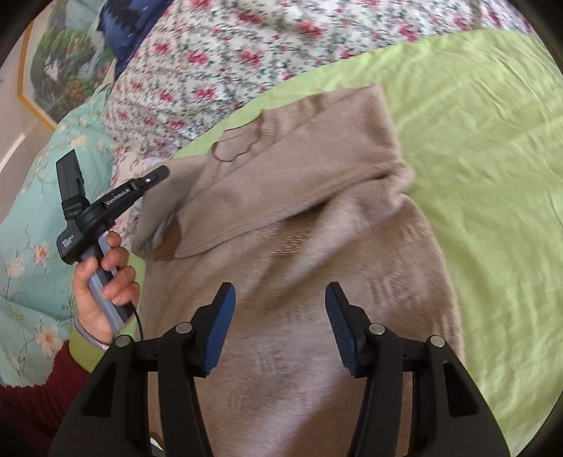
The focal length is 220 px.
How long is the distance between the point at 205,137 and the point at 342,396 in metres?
0.578

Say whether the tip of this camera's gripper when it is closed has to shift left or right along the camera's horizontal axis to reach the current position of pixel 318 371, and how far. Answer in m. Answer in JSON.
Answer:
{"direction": "right", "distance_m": 0.027}

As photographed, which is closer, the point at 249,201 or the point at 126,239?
the point at 249,201

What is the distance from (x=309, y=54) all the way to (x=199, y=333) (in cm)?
48.7

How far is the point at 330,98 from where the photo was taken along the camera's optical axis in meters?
0.263

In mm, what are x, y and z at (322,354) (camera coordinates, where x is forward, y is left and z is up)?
(135, -31, -87)

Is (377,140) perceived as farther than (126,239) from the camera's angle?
No

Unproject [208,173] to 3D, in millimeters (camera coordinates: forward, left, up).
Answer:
(384, 134, 113)

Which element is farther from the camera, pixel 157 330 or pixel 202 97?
pixel 202 97

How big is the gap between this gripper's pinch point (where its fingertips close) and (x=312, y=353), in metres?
0.057

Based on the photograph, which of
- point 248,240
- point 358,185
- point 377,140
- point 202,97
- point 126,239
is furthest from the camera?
point 126,239

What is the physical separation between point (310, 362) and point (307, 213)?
0.137 m

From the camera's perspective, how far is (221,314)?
90 mm

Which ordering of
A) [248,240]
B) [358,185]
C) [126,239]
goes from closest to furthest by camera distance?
[358,185] → [248,240] → [126,239]

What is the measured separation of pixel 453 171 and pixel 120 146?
907 millimetres

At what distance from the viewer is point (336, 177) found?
19.8 cm

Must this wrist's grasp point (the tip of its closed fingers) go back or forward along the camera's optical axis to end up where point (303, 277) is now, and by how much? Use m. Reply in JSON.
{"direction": "forward", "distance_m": 0.048}

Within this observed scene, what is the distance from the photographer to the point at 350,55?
310mm

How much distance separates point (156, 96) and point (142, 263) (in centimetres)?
44.0

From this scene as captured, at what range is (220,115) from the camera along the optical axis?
50.0 cm

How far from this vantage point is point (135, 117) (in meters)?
0.495

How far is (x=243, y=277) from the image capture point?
220 millimetres

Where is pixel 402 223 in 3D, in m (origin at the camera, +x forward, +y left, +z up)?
(0.148, -0.095, 0.007)

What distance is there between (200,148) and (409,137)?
1.529 ft

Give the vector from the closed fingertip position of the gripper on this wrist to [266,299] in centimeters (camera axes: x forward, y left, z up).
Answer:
(6.0, 1.2, -2.3)

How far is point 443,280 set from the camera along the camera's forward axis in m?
0.106

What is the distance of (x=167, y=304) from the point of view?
28.6cm
